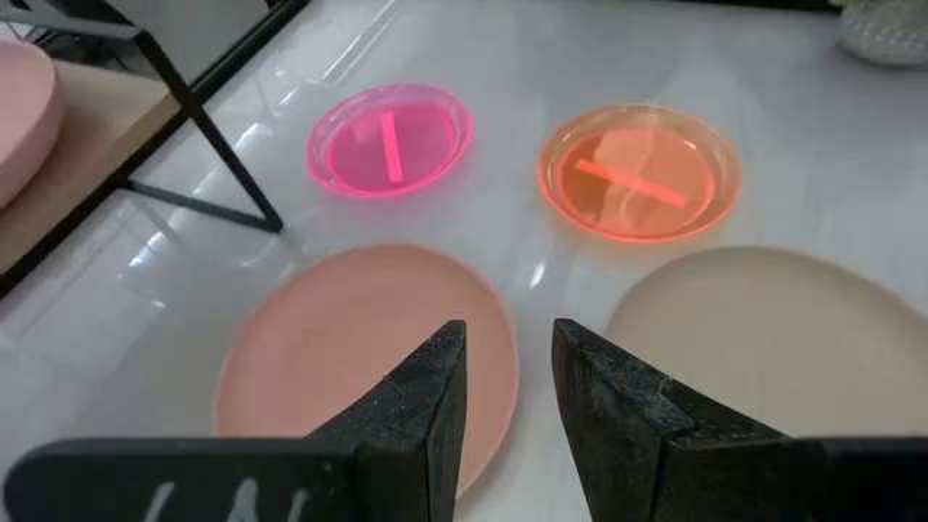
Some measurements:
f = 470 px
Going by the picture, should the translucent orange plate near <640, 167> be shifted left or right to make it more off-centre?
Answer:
right
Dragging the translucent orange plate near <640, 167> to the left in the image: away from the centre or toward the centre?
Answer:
toward the centre
